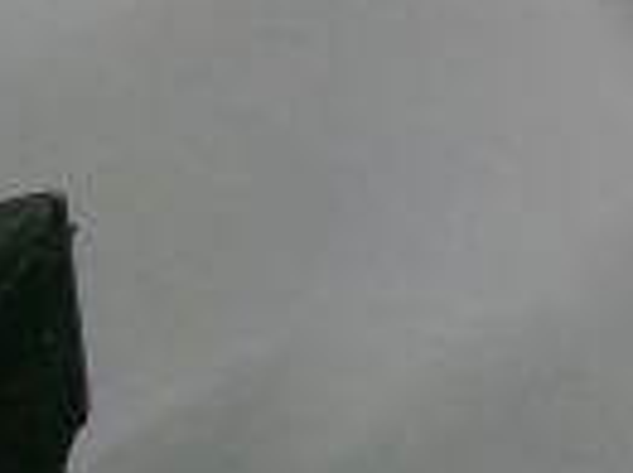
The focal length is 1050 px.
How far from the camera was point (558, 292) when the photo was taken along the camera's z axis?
135mm

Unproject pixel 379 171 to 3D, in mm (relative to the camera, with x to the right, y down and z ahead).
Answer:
(9, -9, 144)

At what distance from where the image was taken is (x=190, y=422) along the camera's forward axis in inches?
4.94

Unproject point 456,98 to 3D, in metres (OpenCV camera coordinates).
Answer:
(0.021, -0.020, 0.151)

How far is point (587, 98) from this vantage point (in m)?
0.151

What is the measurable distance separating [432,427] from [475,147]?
42 millimetres

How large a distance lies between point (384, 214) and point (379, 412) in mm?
28

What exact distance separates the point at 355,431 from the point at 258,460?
1.2 centimetres

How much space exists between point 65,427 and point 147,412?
37 mm

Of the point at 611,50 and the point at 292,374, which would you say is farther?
the point at 611,50

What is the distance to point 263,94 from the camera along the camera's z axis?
0.494ft

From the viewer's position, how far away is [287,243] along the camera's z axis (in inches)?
5.43

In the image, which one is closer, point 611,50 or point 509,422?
point 509,422

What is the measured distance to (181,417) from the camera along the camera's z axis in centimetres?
12.6

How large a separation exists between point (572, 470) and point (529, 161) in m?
0.044

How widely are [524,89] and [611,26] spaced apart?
2.0 cm

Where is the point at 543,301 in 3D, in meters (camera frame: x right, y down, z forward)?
(0.030, 0.008, 0.134)

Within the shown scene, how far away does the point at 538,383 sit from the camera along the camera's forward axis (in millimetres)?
128

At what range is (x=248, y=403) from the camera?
0.127 m

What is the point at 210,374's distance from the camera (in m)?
0.129

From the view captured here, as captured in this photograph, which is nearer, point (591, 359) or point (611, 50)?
point (591, 359)
